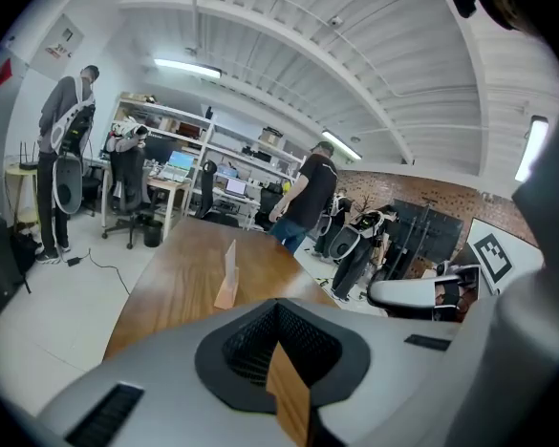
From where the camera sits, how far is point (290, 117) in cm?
278.7

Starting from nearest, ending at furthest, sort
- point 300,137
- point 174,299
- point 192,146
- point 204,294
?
point 174,299, point 204,294, point 192,146, point 300,137

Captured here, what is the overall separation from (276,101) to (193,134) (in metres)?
1.917

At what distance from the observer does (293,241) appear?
55.57 inches

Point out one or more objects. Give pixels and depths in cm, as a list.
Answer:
- card (230,262): 31.7 cm

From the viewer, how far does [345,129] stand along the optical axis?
9.213 feet

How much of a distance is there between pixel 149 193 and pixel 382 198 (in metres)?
4.320

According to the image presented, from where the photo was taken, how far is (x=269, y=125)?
3035mm

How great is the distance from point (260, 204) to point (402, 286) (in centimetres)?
258.2

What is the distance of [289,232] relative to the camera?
4.301ft

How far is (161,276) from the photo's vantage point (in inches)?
11.77

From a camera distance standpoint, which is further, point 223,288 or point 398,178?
point 398,178

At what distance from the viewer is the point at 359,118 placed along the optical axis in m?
2.232

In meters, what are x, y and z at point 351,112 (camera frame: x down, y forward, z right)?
(-2.084, 2.158, 1.336)

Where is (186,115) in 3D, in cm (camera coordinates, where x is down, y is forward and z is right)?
(-185.5, 187.1, -156.7)

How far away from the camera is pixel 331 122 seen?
9.112 ft

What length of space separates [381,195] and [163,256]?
13.118 feet

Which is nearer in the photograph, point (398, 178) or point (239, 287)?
point (239, 287)
